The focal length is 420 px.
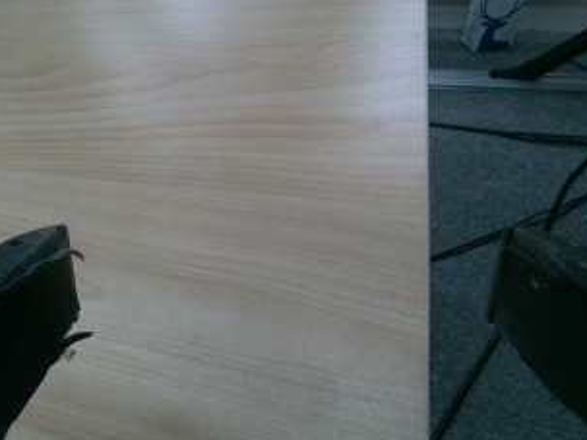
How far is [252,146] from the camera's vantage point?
6.86 inches

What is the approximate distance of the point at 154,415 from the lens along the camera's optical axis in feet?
0.356

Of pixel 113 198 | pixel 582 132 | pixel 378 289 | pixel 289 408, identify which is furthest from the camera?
pixel 582 132

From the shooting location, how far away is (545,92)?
1.166m

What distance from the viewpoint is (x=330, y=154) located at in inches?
6.66

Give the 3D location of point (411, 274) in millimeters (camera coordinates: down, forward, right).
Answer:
(17, 133, 36)

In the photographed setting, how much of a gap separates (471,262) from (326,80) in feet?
2.477

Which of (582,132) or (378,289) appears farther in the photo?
(582,132)

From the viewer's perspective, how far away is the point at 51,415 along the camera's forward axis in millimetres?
108

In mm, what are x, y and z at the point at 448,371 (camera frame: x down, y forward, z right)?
(251, 732, 255)

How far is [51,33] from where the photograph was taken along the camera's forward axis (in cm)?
25.8

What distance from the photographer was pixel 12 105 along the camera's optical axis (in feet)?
0.677

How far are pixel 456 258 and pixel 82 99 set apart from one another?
80.4 centimetres

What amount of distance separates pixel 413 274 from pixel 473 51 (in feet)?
4.509

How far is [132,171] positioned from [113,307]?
0.063m

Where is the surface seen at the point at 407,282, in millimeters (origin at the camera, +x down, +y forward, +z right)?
(19, 132, 34)

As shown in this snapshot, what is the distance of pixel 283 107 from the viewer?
0.190 meters

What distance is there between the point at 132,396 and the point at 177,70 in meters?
0.165

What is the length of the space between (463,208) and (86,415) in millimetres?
937

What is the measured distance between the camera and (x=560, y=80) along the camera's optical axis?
46.29 inches

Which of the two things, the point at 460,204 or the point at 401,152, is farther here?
the point at 460,204

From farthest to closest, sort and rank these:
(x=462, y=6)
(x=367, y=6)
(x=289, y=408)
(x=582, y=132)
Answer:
1. (x=462, y=6)
2. (x=582, y=132)
3. (x=367, y=6)
4. (x=289, y=408)

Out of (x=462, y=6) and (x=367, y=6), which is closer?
(x=367, y=6)
